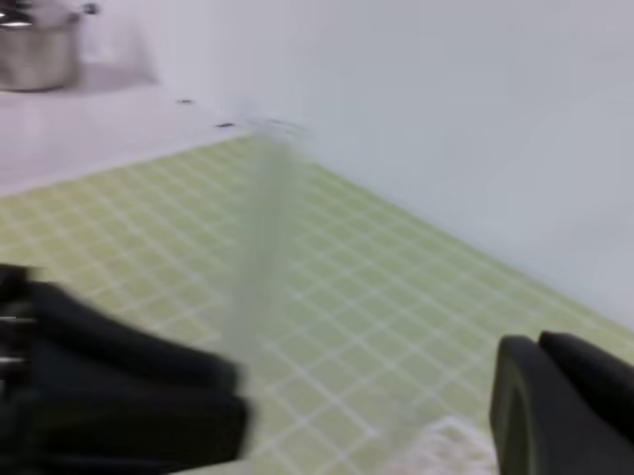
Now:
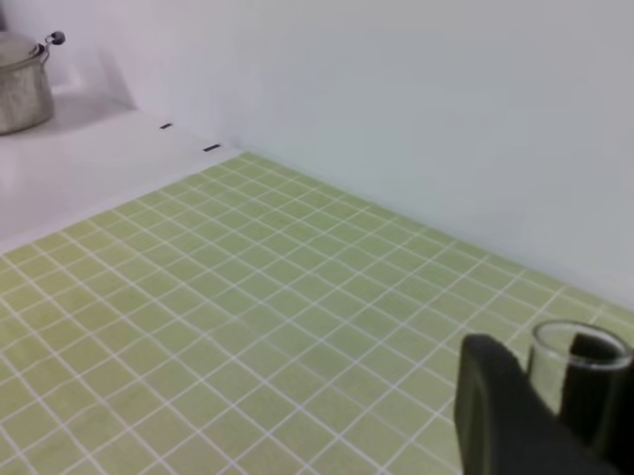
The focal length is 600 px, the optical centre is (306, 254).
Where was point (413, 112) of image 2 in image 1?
[407, 107]
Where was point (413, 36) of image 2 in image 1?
[413, 36]
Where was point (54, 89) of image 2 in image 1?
[84, 57]
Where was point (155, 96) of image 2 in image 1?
[176, 72]
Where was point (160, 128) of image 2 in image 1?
[179, 102]
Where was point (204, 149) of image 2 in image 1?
[216, 126]
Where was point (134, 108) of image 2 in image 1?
[157, 81]
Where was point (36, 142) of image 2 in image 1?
[61, 102]
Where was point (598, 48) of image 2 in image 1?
[570, 62]
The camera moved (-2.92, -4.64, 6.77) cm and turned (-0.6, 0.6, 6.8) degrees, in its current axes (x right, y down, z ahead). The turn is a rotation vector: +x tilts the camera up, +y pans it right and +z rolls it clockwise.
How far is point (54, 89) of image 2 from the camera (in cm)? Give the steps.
In image 1: (84, 57)
Lens distortion: small
With the camera's turn undone = (84, 57) rotated by (0.6, -0.6, -6.8) degrees = (54, 77)
Disparity in y = 77 - 89 = -12 px
Pixels from centre = 77 - 254 = -177 px
Depth = (focal length * move down - pixels from centre * move ahead) / disparity = (600 * (-4.64) - (-177) * 6.77) / (-12) = (-2784 - (-1198.29)) / (-12) = -1585.71 / (-12) = 132.1 cm
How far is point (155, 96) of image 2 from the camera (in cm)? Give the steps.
In image 1: (176, 72)
Lens distortion: small
With the camera's turn undone = (176, 72) rotated by (0.6, -0.6, -6.8) degrees = (148, 82)
Disparity in y = 82 - 96 = -14 px
Pixels from centre = 82 - 254 = -172 px
Depth = (focal length * move down - pixels from centre * move ahead) / disparity = (600 * (-4.64) - (-172) * 6.77) / (-14) = (-2784 - (-1164.44)) / (-14) = -1619.56 / (-14) = 115.7 cm
